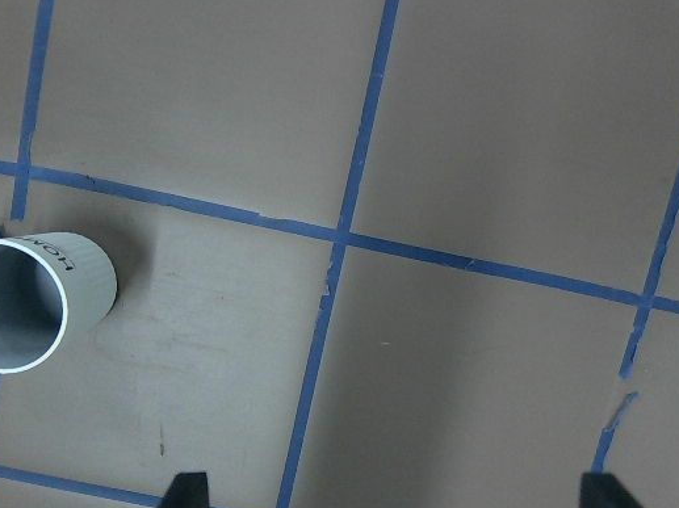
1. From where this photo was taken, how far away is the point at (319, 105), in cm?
44.8
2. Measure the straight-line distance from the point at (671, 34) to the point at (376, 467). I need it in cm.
39.5
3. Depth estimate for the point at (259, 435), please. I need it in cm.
47.9
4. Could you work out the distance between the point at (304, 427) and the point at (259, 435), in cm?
3.6
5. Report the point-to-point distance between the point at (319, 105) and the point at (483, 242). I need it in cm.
16.0
